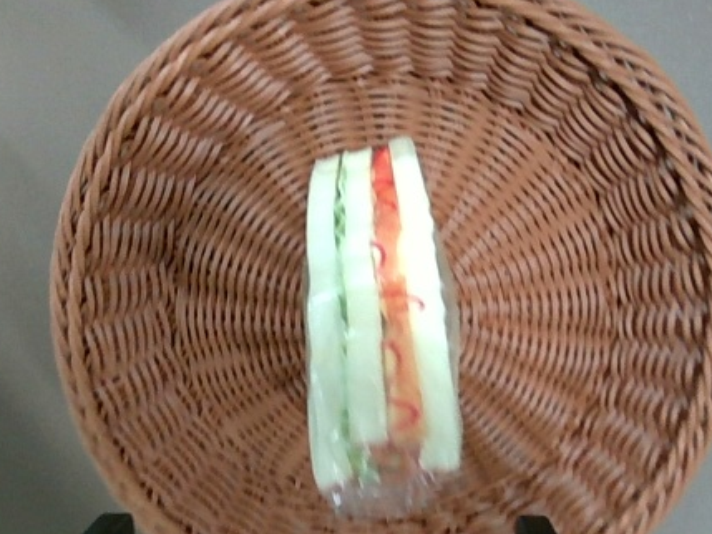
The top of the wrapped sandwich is 12.8 cm above the table.
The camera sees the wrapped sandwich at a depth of 20.9 cm.
